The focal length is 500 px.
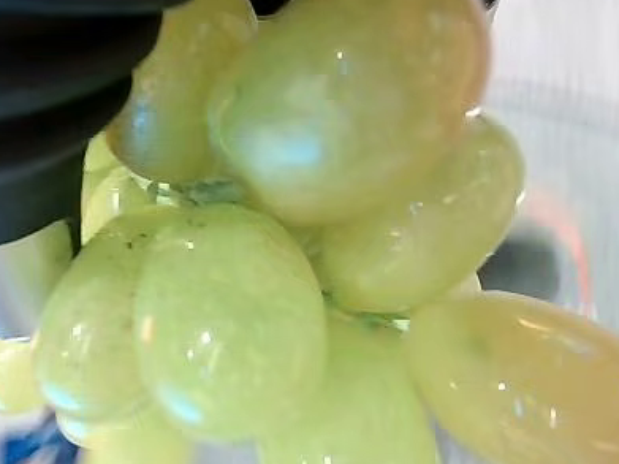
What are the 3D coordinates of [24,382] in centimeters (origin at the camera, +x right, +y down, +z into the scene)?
(-7.8, 4.1, 13.9)

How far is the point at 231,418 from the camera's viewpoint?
6.7 cm

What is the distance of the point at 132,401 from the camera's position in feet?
0.280

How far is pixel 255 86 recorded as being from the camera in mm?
77

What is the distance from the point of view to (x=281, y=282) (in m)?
0.072

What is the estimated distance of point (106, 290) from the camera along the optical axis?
8.0 cm

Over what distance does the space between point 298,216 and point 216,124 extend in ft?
0.068

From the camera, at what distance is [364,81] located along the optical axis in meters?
0.070

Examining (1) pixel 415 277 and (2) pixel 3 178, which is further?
(1) pixel 415 277

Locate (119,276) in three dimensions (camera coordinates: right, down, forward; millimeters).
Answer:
(-30, 7, 81)

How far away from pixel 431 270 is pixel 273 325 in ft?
0.100

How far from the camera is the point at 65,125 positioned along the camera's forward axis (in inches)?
2.30

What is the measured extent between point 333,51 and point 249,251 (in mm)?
31

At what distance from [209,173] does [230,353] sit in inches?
1.39

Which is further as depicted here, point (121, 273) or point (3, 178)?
point (121, 273)

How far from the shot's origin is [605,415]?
73 mm

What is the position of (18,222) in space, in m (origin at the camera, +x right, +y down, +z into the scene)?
(-0.039, -0.001, 0.068)

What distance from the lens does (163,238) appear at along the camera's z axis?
76mm

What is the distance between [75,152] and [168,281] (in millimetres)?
21

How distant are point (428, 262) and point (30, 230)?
0.060m
